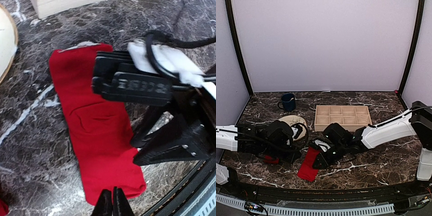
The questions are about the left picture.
**Say whether the arm needs to shift left or right to align with the flat sock seen at x=99, y=133.**
left

**Looking down the gripper's axis, how far ahead of the tips is the flat sock seen at x=99, y=133 (mm)?**
104 millimetres

